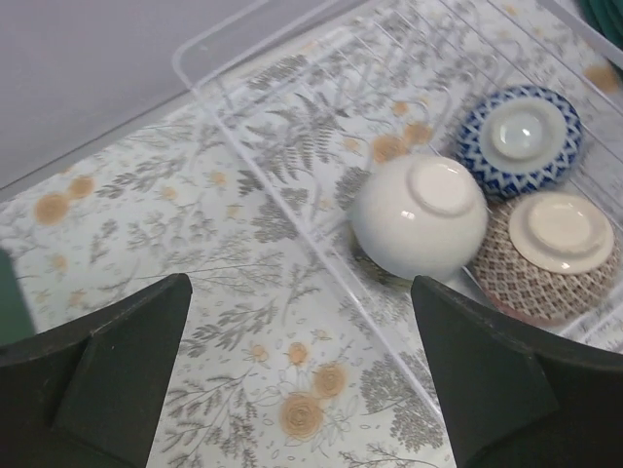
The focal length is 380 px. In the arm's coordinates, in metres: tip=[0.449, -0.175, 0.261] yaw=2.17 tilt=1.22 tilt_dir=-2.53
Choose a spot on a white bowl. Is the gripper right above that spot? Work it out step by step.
White bowl: at (419, 214)
Spot straight below the gripper: (312, 338)
Error right in the picture ≈ 0.086 m
Error up in the picture ≈ 0.084 m
Picture right, in the arm's axes = (cos(yaw), sin(yaw)) = (cos(2.17), sin(2.17)) = (-0.564, 0.826)
Picture up, in the arm's axes = (-sin(yaw), cos(yaw)) = (-0.826, -0.564)
Move = error right × picture right + error up × picture up = 0.086 × (-0.564, 0.826) + 0.084 × (-0.826, -0.564) = (-0.118, 0.024) m
New position = tip + move = (0.449, -0.175) + (-0.118, 0.024) = (0.331, -0.151) m
Length of the move = √((-0.118)² + 0.024²) = 0.120 m
Lined up (within 0.02 m)? 0.120 ≥ 0.02, so no
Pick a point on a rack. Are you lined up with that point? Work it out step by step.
Rack: at (302, 119)
Spot straight below the gripper: (312, 338)
Error right in the picture ≈ -0.012 m
Error up in the picture ≈ 0.247 m
Picture right, in the arm's axes = (cos(yaw), sin(yaw)) = (cos(2.17), sin(2.17)) = (-0.564, 0.826)
Picture up, in the arm's axes = (-sin(yaw), cos(yaw)) = (-0.826, -0.564)
Move = error right × picture right + error up × picture up = -0.012 × (-0.564, 0.826) + 0.247 × (-0.826, -0.564) = (-0.197, -0.149) m
New position = tip + move = (0.449, -0.175) + (-0.197, -0.149) = (0.252, -0.324) m
Length of the move = √((-0.197)² + (-0.149)²) = 0.247 m
Lined up (within 0.02 m)? 0.247 ≥ 0.02, so no
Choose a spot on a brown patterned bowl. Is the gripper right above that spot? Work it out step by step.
Brown patterned bowl: at (546, 263)
Spot straight below the gripper: (312, 338)
Error right in the picture ≈ 0.179 m
Error up in the picture ≈ 0.046 m
Picture right, in the arm's axes = (cos(yaw), sin(yaw)) = (cos(2.17), sin(2.17)) = (-0.564, 0.826)
Picture up, in the arm's axes = (-sin(yaw), cos(yaw)) = (-0.826, -0.564)
Move = error right × picture right + error up × picture up = 0.179 × (-0.564, 0.826) + 0.046 × (-0.826, -0.564) = (-0.139, 0.122) m
New position = tip + move = (0.449, -0.175) + (-0.139, 0.122) = (0.310, -0.053) m
Length of the move = √((-0.139)² + 0.122²) = 0.185 m
Lined up (within 0.02 m)? 0.185 ≥ 0.02, so no
